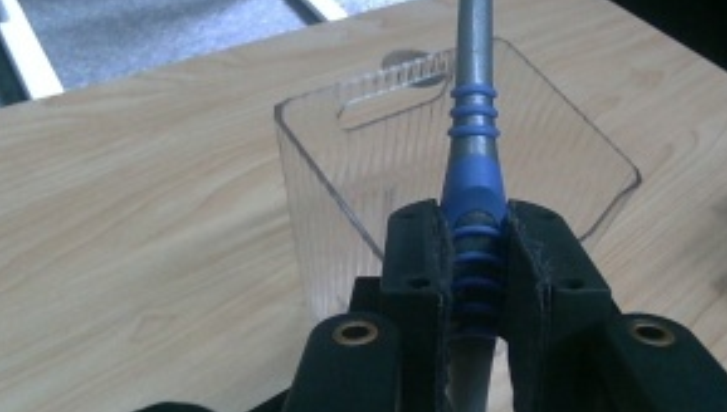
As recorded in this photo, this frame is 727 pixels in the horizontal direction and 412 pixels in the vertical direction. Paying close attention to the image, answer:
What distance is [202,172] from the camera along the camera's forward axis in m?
0.328

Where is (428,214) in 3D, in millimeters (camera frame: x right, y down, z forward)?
(12, 2, 102)

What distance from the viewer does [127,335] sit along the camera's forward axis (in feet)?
0.837

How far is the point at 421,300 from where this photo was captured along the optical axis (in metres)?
0.076

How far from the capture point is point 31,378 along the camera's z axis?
24.0 cm

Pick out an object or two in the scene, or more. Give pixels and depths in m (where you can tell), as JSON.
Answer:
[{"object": "clear box", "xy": [391, 157]}, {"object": "grey toothbrush", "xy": [471, 129], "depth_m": 0.111}]

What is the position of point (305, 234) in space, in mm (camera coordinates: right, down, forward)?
(-22, 12, 217)

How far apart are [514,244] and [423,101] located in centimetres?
15.0

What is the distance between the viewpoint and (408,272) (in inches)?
3.21

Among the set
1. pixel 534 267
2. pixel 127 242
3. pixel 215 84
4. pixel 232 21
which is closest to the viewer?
pixel 534 267

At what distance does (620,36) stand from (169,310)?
1.445 ft

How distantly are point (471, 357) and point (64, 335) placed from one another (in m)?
0.221

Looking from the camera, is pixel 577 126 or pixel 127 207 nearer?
pixel 577 126

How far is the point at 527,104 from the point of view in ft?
0.769

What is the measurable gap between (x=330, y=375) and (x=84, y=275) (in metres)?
0.248

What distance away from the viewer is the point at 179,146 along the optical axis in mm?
340

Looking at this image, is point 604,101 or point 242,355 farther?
point 604,101

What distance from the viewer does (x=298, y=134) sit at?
201 millimetres
